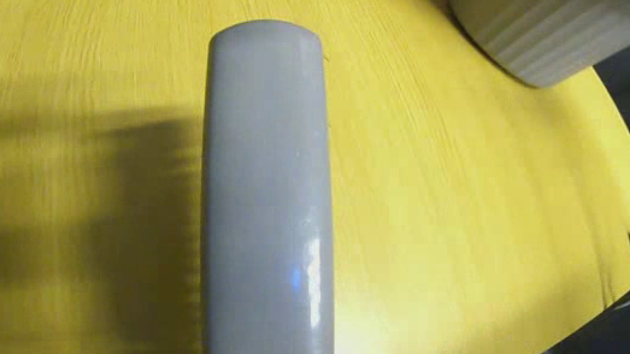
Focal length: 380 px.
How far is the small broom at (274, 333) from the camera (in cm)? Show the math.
Actual size: about 3.0 cm
Edge pixels: (206, 335), (334, 333)
Size in the image = sqrt((334 - 206)^2 + (335 - 333)^2) = 128 px
Depth = focal length * actual size / size in the image = 380 * 3.0 / 128 = 8.9 cm
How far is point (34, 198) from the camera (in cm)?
16.2
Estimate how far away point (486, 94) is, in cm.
26.7
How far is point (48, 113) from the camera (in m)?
0.174
